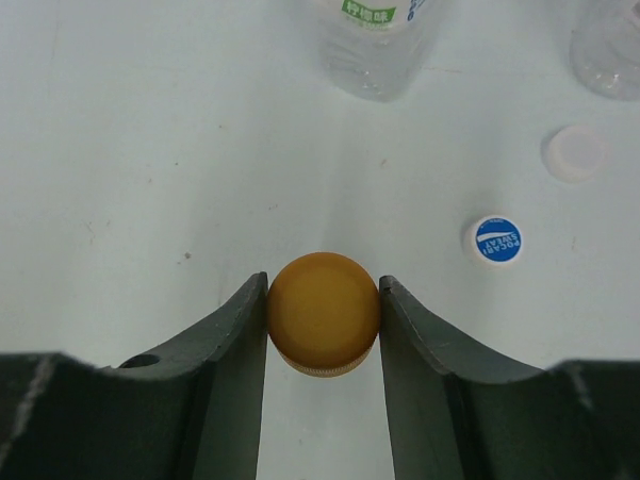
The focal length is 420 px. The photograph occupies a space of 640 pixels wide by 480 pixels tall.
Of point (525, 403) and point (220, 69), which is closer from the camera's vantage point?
point (525, 403)

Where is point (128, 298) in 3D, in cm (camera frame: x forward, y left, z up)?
(25.4, 11.6, -3.6)

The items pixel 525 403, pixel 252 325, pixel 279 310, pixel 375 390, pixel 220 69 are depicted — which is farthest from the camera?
pixel 220 69

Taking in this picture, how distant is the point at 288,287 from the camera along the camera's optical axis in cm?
14.3

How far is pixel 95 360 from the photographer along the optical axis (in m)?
0.25

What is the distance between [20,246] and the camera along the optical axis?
269mm

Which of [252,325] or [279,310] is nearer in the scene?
[252,325]

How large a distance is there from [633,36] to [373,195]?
15.6 cm

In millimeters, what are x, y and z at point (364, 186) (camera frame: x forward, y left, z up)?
(253, -27, 32)

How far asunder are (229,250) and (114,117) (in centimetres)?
12.6

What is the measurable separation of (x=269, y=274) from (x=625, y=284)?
0.20 m

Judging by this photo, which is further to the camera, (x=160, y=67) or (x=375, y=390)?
(x=160, y=67)

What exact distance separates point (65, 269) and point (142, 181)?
0.07 m

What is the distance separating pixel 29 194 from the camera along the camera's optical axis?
0.28 m

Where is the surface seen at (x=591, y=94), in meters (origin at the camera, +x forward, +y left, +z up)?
(0.250, -0.168, 0.090)

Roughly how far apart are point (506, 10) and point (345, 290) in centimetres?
24.0

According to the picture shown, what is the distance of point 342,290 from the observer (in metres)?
0.14

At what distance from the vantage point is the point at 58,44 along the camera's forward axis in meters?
0.30

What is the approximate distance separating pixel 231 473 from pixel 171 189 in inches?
8.20

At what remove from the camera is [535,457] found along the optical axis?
0.04 m

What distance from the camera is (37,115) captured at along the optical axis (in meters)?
0.29

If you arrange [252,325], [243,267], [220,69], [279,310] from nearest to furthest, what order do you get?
[252,325] → [279,310] → [243,267] → [220,69]

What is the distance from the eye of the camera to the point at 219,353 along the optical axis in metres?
0.08
